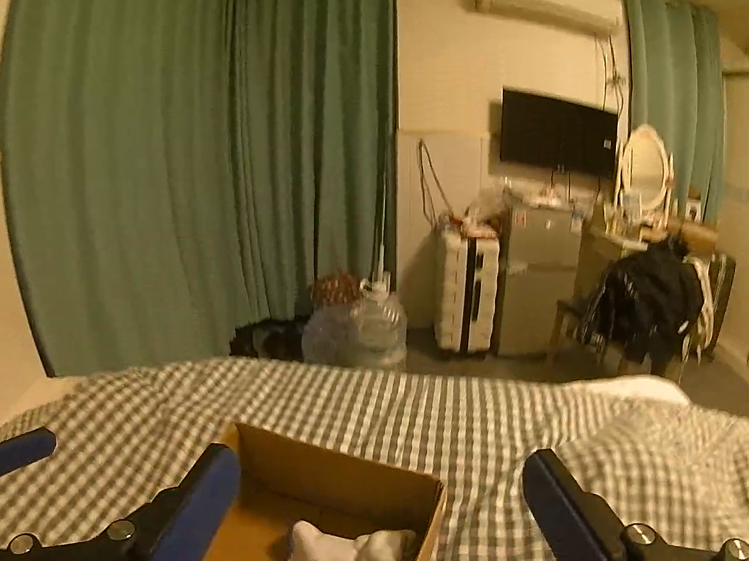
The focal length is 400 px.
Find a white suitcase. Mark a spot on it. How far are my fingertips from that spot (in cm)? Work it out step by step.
Where the fingertips would meet: at (385, 447), depth ~ 12.9 cm
White suitcase: at (465, 262), depth ~ 171.1 cm
Ahead = object depth - fingertip depth = 171.1 - 12.9 = 158.2 cm
Right of the fingertips ~ 37.2 cm
Down from the fingertips ~ -37.6 cm
Distance = sqrt(ahead**2 + right**2 + down**2) = sqrt(158.2**2 + 37.2**2 + (-37.6)**2) = 166.8 cm
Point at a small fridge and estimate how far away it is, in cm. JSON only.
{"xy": [540, 239], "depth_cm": 169.2}
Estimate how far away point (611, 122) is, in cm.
168.0
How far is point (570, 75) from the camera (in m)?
1.63
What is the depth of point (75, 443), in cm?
32.8
